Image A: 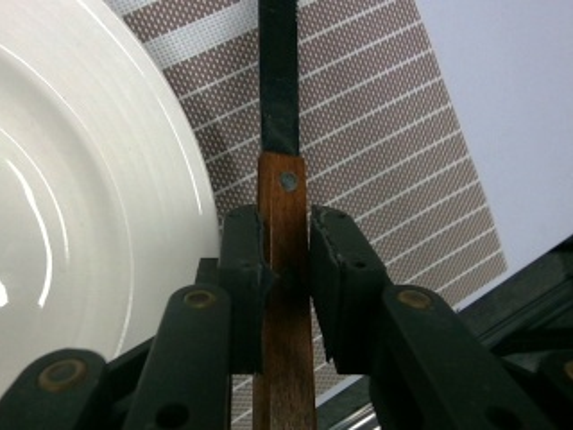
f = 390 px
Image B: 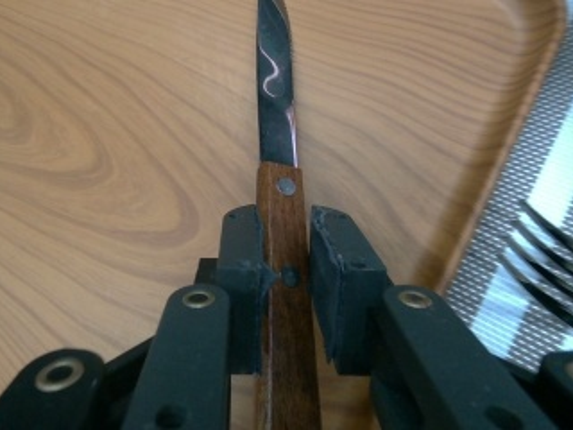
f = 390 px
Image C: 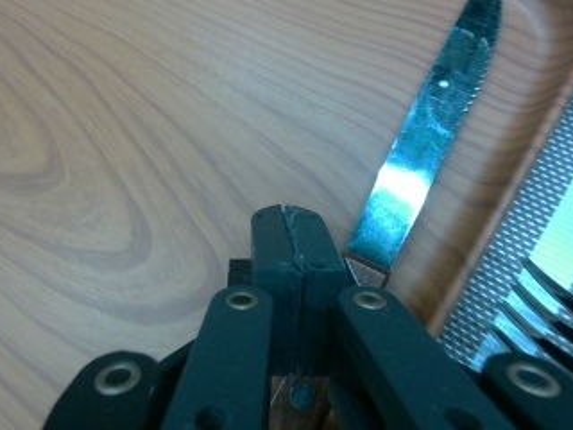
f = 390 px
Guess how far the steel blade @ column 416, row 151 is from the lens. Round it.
0.12 m
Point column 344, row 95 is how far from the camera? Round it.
0.13 m
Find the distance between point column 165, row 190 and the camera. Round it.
0.12 m
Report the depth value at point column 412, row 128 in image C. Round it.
0.12 m
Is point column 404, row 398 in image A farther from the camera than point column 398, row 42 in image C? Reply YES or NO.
NO
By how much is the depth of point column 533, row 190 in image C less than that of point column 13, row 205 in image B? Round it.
0.03 m
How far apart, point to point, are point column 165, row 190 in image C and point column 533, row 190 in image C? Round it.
0.11 m
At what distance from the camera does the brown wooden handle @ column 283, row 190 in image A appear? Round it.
0.10 m
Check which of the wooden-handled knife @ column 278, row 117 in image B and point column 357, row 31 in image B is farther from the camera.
Point column 357, row 31 in image B
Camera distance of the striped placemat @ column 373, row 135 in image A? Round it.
0.17 m
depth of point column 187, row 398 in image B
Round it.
0.05 m
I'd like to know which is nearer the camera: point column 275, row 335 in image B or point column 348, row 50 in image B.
Point column 275, row 335 in image B
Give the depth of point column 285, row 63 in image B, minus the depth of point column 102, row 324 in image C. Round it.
0.03 m
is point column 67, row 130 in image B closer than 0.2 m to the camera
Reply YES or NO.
YES
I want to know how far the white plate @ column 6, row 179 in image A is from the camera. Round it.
0.12 m
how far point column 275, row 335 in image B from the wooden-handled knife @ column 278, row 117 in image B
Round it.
0.07 m
